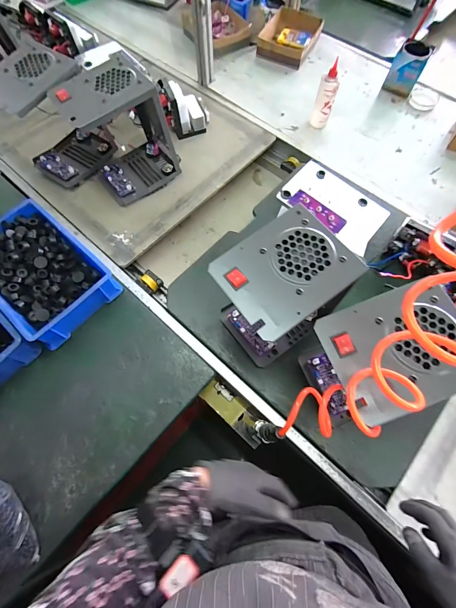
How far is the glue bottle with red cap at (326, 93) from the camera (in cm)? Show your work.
Endpoints: (338, 56), (316, 129)
Actual size ≈ 21.6 cm
Size in pixels = √((338 - 316)² + (129 - 56)²) = 76 px
Focal length ≈ 300 px
Depth = focal length · actual size / size in pixels = 300 · 21.6 / 76 = 85.3 cm
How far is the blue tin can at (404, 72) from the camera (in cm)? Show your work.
Endpoints: (421, 41), (392, 93)
Actual size ≈ 19.2 cm
Size in pixels = √((421 - 392)² + (93 - 41)²) = 60 px
Depth = focal length · actual size / size in pixels = 300 · 19.2 / 60 = 96.0 cm
